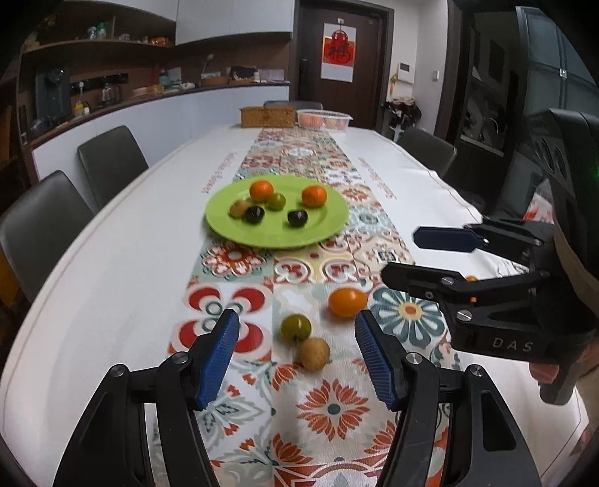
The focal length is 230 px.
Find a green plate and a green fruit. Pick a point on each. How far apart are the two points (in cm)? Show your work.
Green plate: at (273, 232), depth: about 31.1 cm
Green fruit: at (296, 328), depth: about 18.5 cm
Offset in the image plane: about 9.7 cm
Depth offset = 31.1 - 18.5 = 12.6 cm
Total distance = sqrt(offset in the image plane^2 + depth offset^2) = sqrt(9.7^2 + 12.6^2) = 15.9 cm
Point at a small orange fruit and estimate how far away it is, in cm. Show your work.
Location: (315, 195)
Opposite edges: (301, 196), (327, 196)
Apparent size = 327 - 301 = 26 px
Real size: about 3.9 cm
Depth = focal length * real size / apparent size = 230 * 3.9 / 26 = 34.5 cm
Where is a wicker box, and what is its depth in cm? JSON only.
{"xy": [281, 117], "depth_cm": 90.6}
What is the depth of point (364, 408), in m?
0.149
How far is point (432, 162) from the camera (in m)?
0.642
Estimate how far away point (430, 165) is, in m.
0.649
